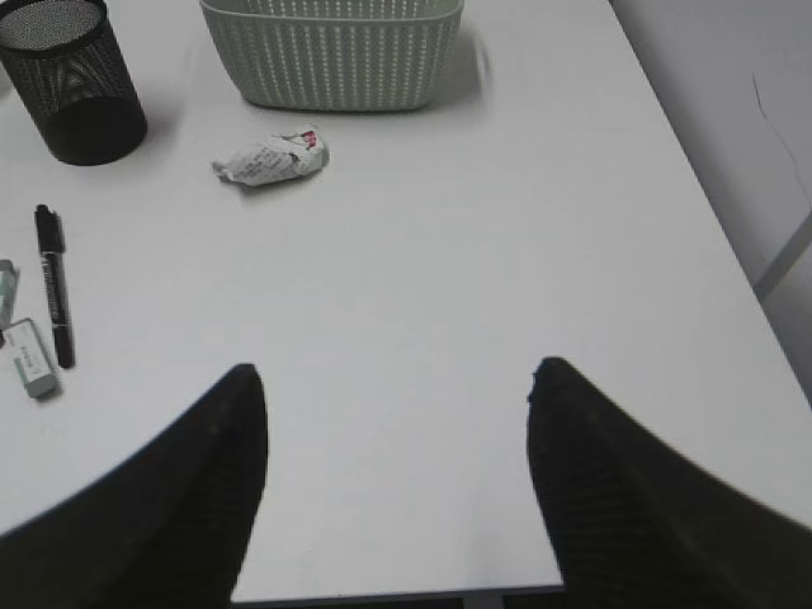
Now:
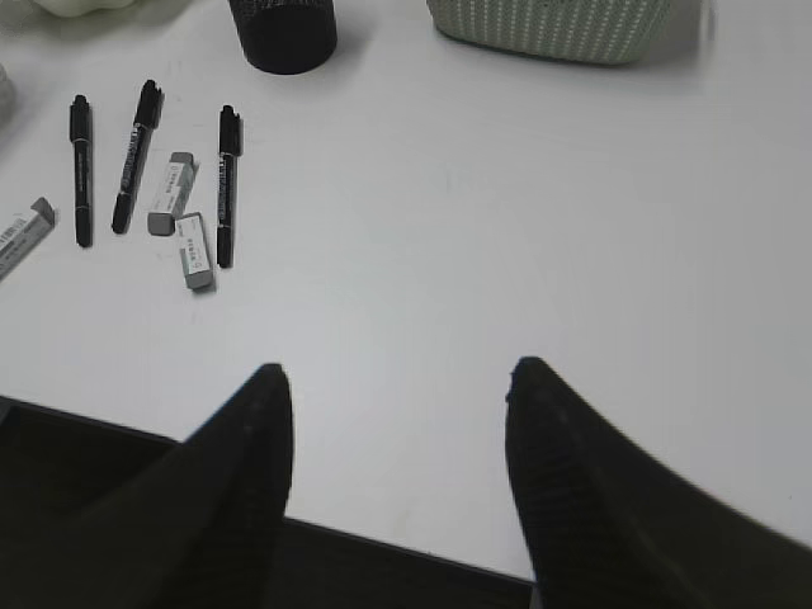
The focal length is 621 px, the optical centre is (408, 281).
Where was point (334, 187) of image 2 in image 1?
[171, 263]
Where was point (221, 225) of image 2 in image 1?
[56, 325]
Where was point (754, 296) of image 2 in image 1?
[569, 282]
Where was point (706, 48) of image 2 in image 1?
[485, 84]
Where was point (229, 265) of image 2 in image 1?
[72, 365]
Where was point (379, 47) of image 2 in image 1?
[192, 124]
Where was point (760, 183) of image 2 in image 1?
[553, 188]
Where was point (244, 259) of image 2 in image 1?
[87, 355]
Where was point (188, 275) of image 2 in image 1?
[28, 385]
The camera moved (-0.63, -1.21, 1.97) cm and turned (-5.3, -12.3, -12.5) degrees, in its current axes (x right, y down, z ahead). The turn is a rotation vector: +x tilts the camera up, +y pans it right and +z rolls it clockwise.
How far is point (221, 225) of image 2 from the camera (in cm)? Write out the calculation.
In image 1: (56, 325)
Lens distortion: small
Without the rotation = (56, 325) rotated by (5.3, 12.3, 12.5) degrees = (219, 210)
Shift in y = 210 - 225 = -15 px
Pixels from centre = 210 - 281 = -71 px
Depth = (focal length · move down - pixels from centre · move ahead) / shift = (621 · (-1.21) - (-71) · 1.97) / (-15) = (-751.41 - (-139.87)) / (-15) = -611.54 / (-15) = 40.8 cm
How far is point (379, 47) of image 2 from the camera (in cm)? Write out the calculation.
In image 1: (192, 124)
Lens distortion: small
Without the rotation = (192, 124) rotated by (5.3, 12.3, 12.5) degrees = (372, 41)
Shift in x = 372 - 379 = -7 px, too small to triangulate
Depth by eye ≈ 49.3 cm
